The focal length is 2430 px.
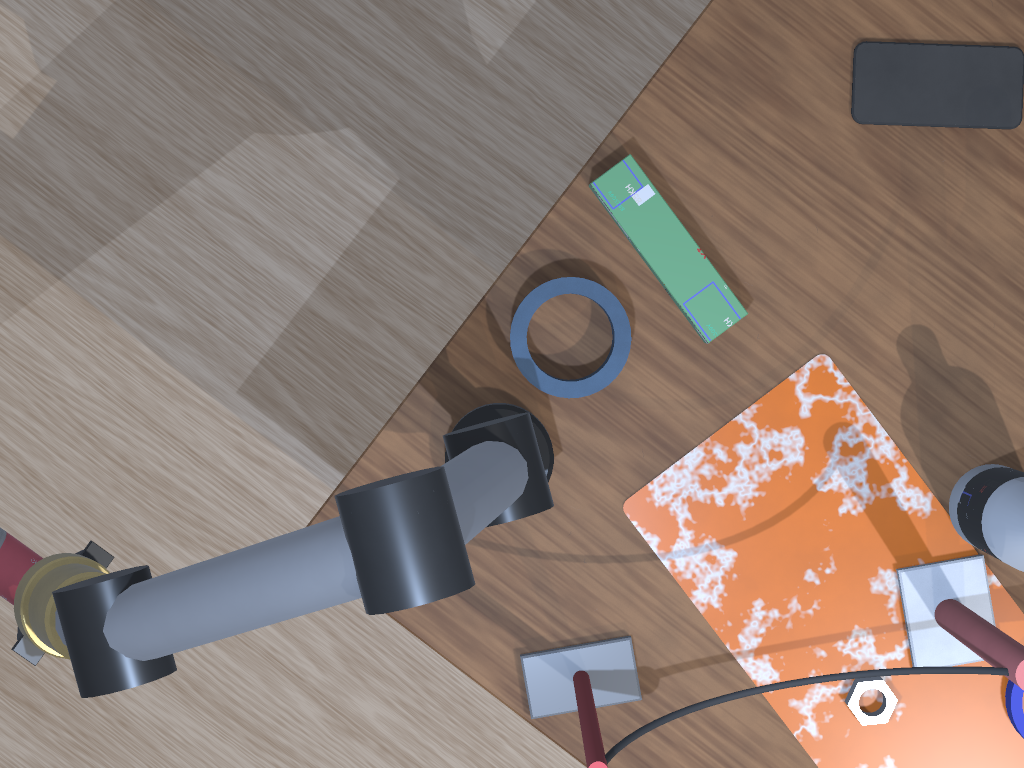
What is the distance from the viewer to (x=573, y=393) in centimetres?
209.5

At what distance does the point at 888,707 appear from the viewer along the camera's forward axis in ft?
6.99

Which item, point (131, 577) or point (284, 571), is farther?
point (131, 577)

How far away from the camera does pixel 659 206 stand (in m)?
2.10

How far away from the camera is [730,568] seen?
7.044ft

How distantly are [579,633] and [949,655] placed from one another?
32.6 cm

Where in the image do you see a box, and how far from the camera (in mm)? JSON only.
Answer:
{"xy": [668, 249], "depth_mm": 2100}

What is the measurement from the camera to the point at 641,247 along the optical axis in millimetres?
2100

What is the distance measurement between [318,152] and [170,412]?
376mm

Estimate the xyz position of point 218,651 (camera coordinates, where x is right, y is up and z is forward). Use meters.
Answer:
(-0.370, -0.337, 3.062)

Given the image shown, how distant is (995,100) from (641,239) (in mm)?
336

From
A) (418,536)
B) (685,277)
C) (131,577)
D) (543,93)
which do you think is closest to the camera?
(418,536)

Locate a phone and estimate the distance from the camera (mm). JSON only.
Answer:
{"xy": [937, 85], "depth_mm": 2126}

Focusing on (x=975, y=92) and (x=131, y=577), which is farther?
(x=975, y=92)

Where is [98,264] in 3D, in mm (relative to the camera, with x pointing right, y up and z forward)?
(-518, 150, 3045)

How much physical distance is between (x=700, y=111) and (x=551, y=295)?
8.42 inches

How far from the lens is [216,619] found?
5.416ft

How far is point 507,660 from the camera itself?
7.060 feet

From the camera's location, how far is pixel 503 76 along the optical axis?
3.04 meters
